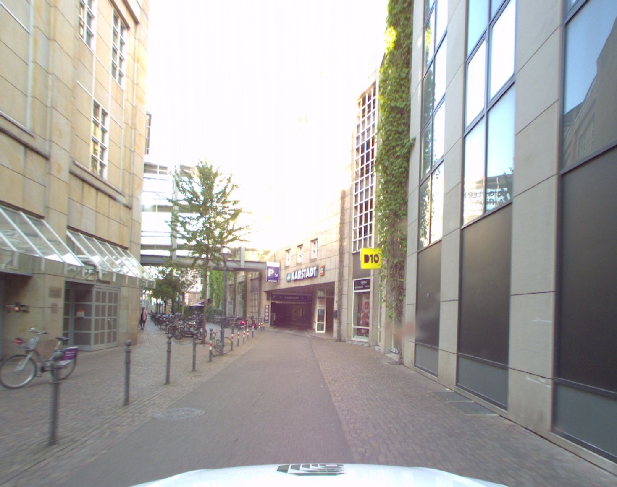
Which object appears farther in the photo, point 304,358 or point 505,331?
point 304,358

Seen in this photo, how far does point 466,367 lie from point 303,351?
9.36 meters

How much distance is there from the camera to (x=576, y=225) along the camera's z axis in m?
4.51

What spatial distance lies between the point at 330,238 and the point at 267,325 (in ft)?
46.9

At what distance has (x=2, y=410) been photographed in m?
5.74

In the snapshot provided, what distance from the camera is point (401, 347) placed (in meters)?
12.1

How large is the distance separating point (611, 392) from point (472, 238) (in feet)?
12.8

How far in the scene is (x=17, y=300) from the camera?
35.2ft

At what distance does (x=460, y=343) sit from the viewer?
751cm

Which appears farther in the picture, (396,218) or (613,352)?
(396,218)

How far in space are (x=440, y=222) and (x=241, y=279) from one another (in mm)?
37423

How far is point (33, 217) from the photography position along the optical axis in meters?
10.8

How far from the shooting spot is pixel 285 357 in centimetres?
1355

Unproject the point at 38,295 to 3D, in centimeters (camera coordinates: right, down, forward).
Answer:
(-722, 138, 1076)

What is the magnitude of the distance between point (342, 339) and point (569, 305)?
56.3ft

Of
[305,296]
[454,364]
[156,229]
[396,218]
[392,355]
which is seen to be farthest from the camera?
[305,296]

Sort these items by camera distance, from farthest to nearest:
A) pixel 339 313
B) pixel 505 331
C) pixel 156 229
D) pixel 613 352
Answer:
pixel 156 229, pixel 339 313, pixel 505 331, pixel 613 352

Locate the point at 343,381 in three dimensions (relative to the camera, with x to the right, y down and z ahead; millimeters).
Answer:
(747, 2944, 8450)

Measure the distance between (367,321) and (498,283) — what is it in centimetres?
1380

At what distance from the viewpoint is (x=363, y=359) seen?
12863 millimetres

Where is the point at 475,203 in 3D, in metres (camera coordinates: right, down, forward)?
(2.92, -0.66, 7.39)

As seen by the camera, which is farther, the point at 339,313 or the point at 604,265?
the point at 339,313

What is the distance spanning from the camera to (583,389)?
4.07 meters
